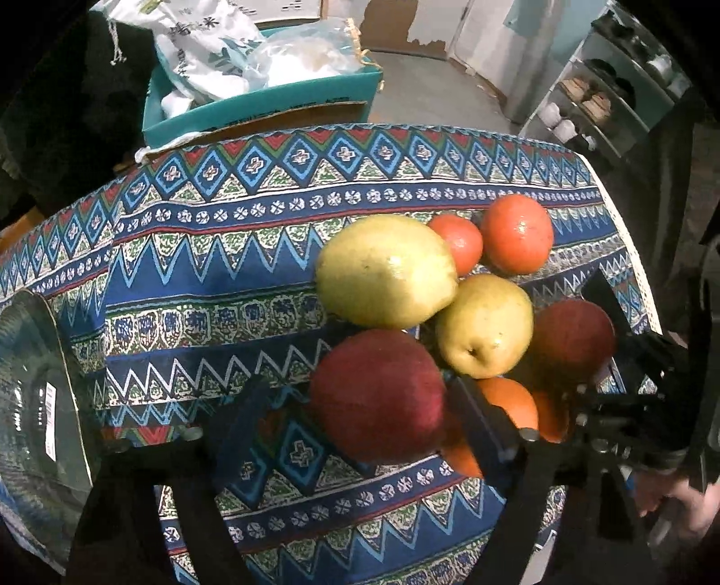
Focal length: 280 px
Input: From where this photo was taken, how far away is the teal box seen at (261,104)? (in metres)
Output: approximately 0.273 m
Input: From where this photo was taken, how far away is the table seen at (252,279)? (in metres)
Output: approximately 0.167 m
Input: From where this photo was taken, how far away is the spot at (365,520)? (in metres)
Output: approximately 0.132 m
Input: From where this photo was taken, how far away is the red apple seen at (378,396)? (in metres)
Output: approximately 0.103 m
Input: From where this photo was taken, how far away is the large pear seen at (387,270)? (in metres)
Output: approximately 0.128 m
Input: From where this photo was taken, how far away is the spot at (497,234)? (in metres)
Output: approximately 0.182 m
